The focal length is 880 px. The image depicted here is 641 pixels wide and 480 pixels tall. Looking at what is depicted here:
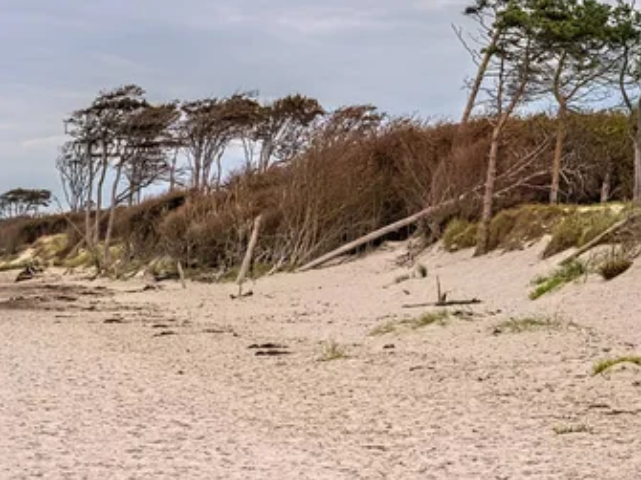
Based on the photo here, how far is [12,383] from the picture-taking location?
9763mm

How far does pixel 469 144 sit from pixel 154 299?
11339mm

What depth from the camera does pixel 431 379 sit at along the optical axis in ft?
31.8

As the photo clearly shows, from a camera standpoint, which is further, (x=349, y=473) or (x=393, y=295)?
(x=393, y=295)

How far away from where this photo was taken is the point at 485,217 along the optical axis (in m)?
23.2

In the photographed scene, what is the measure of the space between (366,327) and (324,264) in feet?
48.1

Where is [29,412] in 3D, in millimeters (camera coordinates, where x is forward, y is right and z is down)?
(8070, -2722, 1614)

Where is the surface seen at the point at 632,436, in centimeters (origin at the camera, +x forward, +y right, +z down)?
(672, 231, 147)

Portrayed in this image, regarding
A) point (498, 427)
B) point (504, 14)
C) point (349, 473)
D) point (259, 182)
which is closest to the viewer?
point (349, 473)

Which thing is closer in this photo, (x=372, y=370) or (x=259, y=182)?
(x=372, y=370)

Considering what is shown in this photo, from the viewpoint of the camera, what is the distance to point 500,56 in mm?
24336

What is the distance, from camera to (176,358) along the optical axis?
40.0 feet

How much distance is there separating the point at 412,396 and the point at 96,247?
39.7m

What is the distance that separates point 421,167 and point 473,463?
81.6ft

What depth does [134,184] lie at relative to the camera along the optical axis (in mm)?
50927

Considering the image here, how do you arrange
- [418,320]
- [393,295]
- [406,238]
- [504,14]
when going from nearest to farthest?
[418,320] < [393,295] < [504,14] < [406,238]

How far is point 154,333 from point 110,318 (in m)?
3.82

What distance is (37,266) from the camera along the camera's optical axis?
53270 millimetres

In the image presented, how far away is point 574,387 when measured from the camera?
29.5 ft

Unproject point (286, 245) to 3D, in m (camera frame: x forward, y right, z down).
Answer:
(31.10, -1.23, 0.20)

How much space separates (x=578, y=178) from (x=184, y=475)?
24.7 meters

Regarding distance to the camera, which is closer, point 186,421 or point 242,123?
point 186,421

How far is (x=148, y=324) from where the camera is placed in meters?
17.7
